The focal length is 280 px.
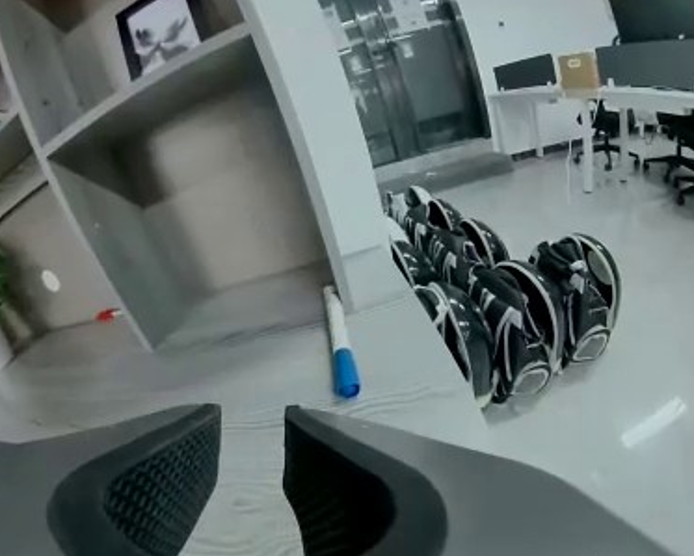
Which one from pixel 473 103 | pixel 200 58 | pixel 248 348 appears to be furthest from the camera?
pixel 473 103

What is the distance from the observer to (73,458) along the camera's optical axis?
0.121ft

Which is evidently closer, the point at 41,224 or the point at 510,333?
the point at 41,224

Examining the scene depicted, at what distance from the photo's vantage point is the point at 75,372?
0.267 metres

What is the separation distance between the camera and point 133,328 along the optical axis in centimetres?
27.3

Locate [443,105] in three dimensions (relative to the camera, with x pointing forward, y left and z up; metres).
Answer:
(2.839, -1.139, 1.816)

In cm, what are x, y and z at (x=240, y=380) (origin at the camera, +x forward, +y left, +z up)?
(23.5, 9.2, -9.5)

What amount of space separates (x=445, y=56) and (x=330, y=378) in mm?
3530

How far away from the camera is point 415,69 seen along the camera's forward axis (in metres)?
2.633

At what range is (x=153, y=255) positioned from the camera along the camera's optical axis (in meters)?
0.333

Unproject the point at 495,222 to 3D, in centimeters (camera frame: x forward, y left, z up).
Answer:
(199.1, -106.3, 37.5)

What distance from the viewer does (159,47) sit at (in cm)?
21.5

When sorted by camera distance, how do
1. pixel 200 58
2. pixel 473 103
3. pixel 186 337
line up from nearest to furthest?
pixel 200 58, pixel 186 337, pixel 473 103

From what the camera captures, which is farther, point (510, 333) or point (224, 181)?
point (510, 333)

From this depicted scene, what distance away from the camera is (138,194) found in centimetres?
31.8

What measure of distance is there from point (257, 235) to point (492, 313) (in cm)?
68.4

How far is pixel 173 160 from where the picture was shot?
30.9 centimetres

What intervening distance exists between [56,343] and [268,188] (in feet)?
1.694

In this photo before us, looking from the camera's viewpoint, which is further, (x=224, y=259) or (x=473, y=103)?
(x=473, y=103)

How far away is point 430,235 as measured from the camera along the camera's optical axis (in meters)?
1.253

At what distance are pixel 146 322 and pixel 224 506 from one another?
250mm

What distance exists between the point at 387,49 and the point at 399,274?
319.5 cm

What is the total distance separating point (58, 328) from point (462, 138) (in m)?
3.660
